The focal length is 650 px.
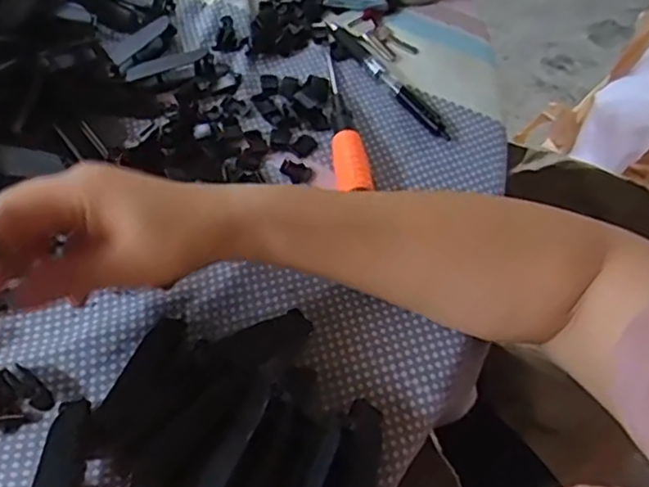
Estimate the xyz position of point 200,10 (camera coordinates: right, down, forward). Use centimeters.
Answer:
(-10.1, -19.2, 51.9)

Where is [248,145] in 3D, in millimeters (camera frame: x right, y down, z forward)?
(-52, -66, 435)

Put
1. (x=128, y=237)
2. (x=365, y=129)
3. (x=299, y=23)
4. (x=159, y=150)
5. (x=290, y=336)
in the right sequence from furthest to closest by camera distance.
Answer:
(x=299, y=23) → (x=365, y=129) → (x=159, y=150) → (x=290, y=336) → (x=128, y=237)

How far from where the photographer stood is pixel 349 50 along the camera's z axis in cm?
50.0

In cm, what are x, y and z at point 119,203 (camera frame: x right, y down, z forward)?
(-9.2, -1.8, 28.3)

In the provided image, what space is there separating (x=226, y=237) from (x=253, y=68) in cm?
21.6

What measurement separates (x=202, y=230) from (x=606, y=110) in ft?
3.18

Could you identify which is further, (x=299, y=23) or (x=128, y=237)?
(x=299, y=23)

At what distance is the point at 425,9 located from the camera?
55.1 centimetres

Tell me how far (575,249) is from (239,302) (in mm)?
178

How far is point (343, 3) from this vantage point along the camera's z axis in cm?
53.4

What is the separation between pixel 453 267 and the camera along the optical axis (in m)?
0.34

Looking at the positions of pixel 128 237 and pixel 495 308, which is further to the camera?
pixel 495 308

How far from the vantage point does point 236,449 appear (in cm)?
27.9

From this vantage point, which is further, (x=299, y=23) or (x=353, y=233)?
(x=299, y=23)

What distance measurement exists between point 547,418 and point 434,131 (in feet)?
1.03

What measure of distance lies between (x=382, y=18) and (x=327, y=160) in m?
0.17

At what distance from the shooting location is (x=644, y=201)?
0.79 m

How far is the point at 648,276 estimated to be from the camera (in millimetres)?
346

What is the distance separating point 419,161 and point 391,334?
13.3 centimetres

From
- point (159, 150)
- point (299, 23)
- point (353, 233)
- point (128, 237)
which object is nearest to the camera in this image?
point (128, 237)

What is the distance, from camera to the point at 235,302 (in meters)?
0.37

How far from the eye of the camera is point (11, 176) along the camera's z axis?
0.36 meters
